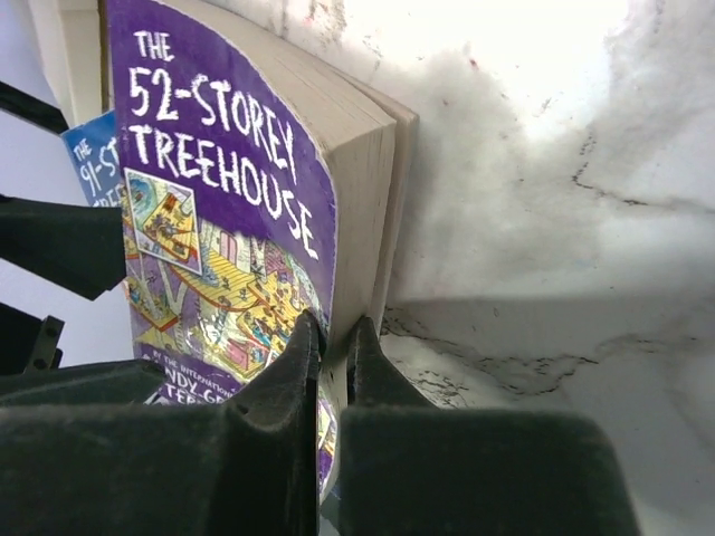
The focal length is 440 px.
The z-distance from the camera to the purple book @ (223, 212) is 5.8 inches.
The z-distance from the camera to the spot at (625, 166) is 2.8 inches.
The z-distance from the camera to the spot at (487, 265) is 4.2 inches.
The z-distance from the camera to the spot at (95, 141) is 9.0 inches.
The z-distance from the camera to the spot at (553, 164) is 3.2 inches.
The z-distance from the camera to the spot at (18, 108) is 17.2 inches.
The z-distance from the camera to the spot at (374, 343) is 4.6 inches.
